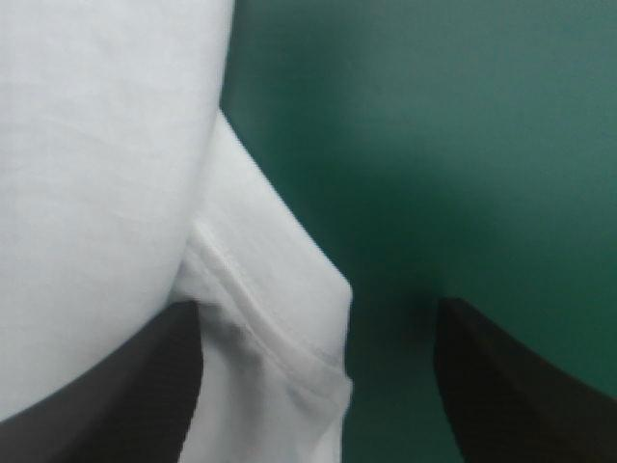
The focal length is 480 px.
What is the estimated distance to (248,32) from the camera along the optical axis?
108 mm

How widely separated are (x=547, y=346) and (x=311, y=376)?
67 millimetres

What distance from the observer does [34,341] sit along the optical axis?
0.12m

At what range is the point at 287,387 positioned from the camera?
129 millimetres

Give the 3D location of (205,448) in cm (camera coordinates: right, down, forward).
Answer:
(-2.9, 6.9, 13.9)

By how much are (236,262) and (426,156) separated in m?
0.06

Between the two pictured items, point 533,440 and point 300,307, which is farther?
point 300,307

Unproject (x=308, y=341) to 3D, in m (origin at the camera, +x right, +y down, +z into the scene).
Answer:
(0.000, 0.035, 0.127)

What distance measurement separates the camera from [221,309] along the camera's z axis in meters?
0.12

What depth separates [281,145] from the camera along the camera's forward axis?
0.379ft

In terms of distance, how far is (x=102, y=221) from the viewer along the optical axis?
0.11 m

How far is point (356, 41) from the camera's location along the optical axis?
0.358 feet

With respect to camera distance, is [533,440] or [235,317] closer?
[533,440]

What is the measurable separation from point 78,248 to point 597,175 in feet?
0.42

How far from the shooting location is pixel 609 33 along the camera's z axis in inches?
4.29

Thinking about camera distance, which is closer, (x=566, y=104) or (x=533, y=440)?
(x=533, y=440)

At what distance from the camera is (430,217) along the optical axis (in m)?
0.12

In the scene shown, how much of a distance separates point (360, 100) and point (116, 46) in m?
0.06

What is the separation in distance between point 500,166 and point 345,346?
64 millimetres

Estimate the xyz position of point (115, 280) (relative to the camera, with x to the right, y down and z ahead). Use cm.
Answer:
(-4.7, 1.7, 11.8)
